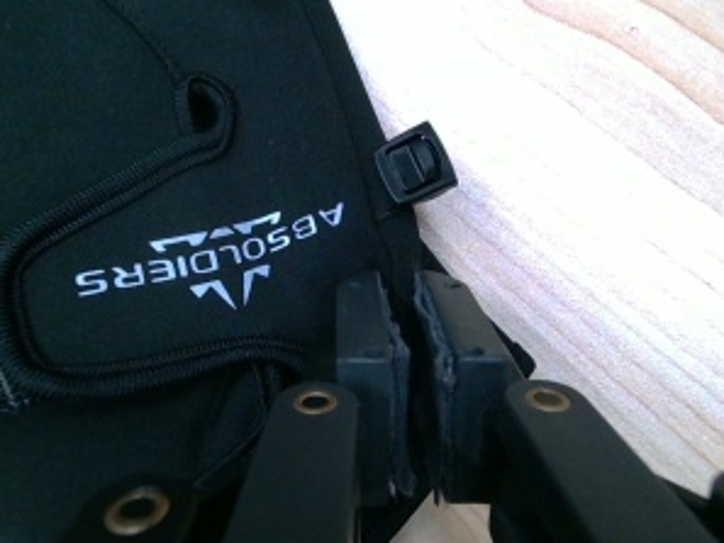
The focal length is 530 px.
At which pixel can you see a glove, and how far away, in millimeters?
[84, 169], 88 millimeters

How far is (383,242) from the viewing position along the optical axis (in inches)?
3.74

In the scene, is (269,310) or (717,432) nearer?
(269,310)

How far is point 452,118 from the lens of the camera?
124 millimetres

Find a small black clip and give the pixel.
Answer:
[410,164]

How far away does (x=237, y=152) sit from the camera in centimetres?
9.0

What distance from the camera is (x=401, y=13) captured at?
0.129m

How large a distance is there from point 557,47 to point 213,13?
0.080m

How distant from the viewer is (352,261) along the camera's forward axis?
0.093 meters

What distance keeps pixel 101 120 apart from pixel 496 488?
0.086m

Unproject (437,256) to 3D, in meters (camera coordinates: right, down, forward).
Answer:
(0.016, -0.003, 0.115)

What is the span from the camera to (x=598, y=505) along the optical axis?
2.02 inches

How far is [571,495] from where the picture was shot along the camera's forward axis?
0.053 meters

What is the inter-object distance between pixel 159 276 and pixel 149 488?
3.8cm

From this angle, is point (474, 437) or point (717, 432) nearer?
point (474, 437)

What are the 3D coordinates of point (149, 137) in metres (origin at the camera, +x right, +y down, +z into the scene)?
(-0.036, -0.023, 0.090)

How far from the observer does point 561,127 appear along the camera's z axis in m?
0.123

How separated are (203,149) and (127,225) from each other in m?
0.018
